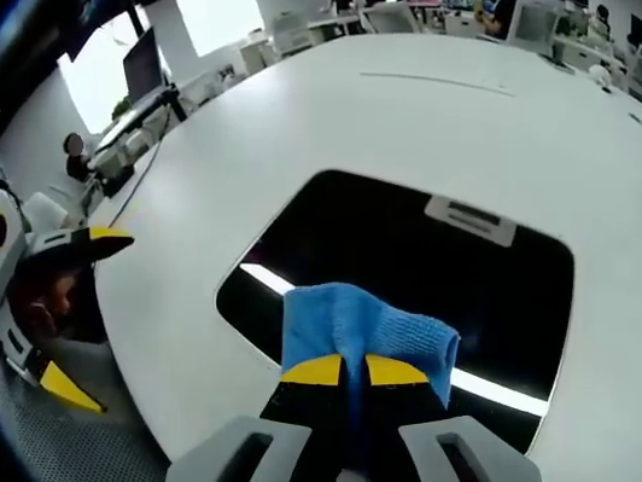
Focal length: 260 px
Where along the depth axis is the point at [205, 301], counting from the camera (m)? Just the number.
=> 0.186
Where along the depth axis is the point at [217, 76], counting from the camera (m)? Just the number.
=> 3.868
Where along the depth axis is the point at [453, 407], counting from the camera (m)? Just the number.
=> 0.095
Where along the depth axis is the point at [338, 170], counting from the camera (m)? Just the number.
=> 0.225
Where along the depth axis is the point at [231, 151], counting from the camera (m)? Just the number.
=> 0.334
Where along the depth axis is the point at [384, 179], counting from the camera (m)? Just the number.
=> 0.211
